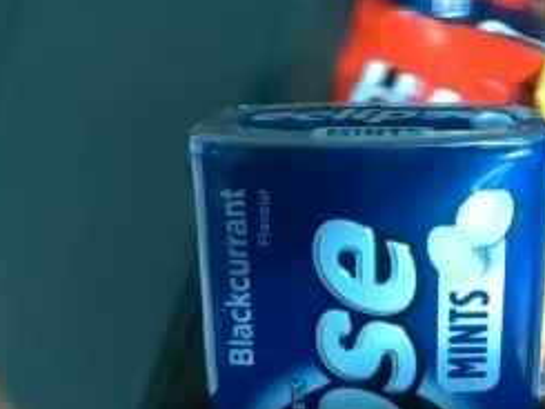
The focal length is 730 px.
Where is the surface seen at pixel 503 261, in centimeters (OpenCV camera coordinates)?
(2.4, 0.6, 7.2)

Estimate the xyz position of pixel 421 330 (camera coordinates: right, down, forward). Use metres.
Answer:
(0.016, 0.013, 0.075)

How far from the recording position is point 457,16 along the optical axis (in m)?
0.194

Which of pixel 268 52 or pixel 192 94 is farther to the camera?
pixel 192 94

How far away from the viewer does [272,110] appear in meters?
0.086

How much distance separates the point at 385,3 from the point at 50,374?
158 millimetres

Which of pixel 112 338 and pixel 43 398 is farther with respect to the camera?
pixel 43 398

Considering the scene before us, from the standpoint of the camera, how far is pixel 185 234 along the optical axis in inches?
8.17

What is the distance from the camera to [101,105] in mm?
257

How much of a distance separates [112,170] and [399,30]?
0.103 m

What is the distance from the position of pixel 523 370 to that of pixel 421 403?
0.46 inches

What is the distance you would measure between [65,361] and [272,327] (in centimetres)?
17.8

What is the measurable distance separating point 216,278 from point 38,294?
200 millimetres

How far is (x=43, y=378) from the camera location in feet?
0.813

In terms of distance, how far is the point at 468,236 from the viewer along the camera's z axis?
2.81 inches

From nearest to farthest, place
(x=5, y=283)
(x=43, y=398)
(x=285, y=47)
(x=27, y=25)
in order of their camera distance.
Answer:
(x=285, y=47)
(x=43, y=398)
(x=5, y=283)
(x=27, y=25)

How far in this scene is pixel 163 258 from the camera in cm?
21.3

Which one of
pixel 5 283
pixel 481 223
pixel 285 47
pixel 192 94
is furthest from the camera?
pixel 5 283

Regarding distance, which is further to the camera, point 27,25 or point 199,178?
point 27,25

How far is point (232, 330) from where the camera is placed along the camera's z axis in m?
0.079

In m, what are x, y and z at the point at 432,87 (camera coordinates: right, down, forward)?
(0.048, -0.035, 0.209)

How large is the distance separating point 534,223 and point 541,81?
0.428 ft

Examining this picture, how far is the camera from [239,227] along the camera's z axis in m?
0.076
